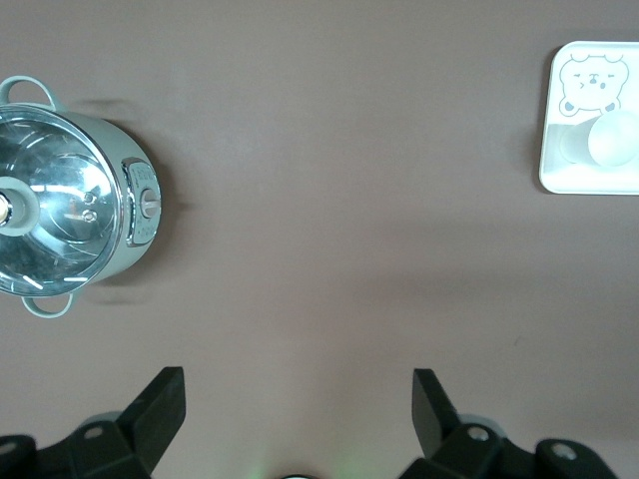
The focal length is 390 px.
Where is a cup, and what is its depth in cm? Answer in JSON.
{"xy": [610, 140], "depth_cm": 50.9}
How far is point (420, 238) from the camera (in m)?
0.622
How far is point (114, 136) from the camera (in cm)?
51.9
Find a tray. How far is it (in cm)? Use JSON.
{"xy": [558, 165], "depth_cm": 59.6}
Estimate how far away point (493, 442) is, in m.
0.101
